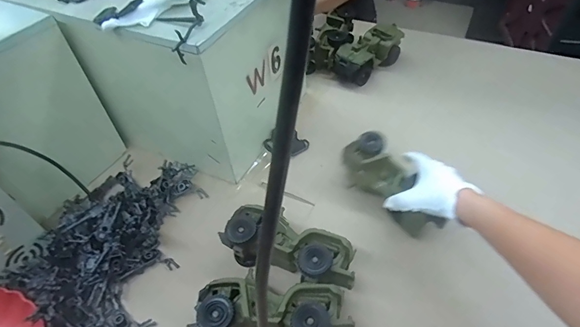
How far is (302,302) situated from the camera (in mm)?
456

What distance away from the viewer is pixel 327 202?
626 mm

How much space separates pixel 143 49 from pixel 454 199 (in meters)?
0.465

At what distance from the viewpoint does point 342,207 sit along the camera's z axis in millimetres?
618

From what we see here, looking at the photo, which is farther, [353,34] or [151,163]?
[353,34]

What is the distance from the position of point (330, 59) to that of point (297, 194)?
36.1cm

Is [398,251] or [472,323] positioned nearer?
[472,323]

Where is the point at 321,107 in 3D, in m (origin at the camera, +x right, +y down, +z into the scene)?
(0.068, -0.122, 0.791)

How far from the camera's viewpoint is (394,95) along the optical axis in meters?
0.852

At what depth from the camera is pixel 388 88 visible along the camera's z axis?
2.790 ft

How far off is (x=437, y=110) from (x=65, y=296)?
0.780m

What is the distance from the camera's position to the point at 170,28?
49.6 centimetres

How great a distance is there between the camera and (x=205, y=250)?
59.6 cm

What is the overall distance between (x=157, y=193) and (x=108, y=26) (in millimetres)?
264

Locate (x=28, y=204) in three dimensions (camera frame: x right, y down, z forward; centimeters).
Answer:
(-42.0, 6.5, 60.4)

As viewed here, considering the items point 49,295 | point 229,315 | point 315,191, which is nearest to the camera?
point 229,315

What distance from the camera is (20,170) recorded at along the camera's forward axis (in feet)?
1.883

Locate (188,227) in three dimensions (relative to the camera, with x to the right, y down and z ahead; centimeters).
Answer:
(-16.9, 10.7, 62.1)

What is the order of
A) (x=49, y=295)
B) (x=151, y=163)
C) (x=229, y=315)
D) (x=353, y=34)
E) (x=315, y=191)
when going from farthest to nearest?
(x=353, y=34)
(x=151, y=163)
(x=315, y=191)
(x=49, y=295)
(x=229, y=315)

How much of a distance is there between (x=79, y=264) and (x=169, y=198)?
0.160 m

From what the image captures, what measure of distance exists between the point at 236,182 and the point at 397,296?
32.8 cm

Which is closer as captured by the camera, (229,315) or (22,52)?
(229,315)

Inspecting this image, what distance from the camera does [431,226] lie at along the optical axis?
1.835 ft
